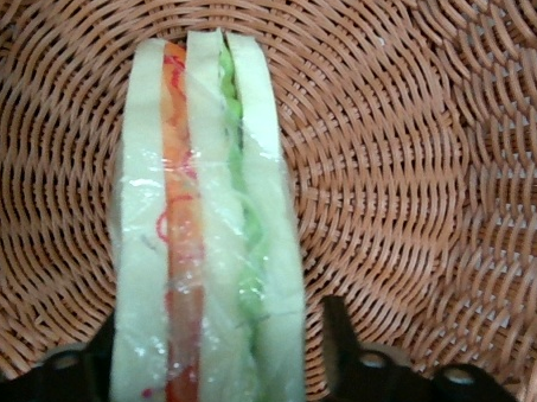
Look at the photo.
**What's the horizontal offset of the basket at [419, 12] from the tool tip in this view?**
Just about 73 millimeters to the right.

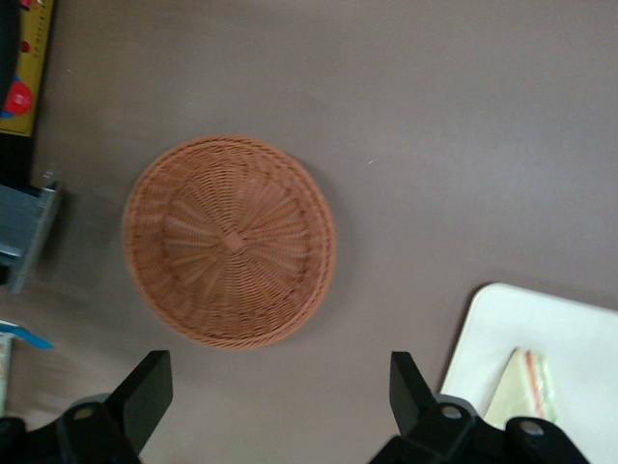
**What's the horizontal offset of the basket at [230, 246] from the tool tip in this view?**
Just about 103 millimeters to the left.

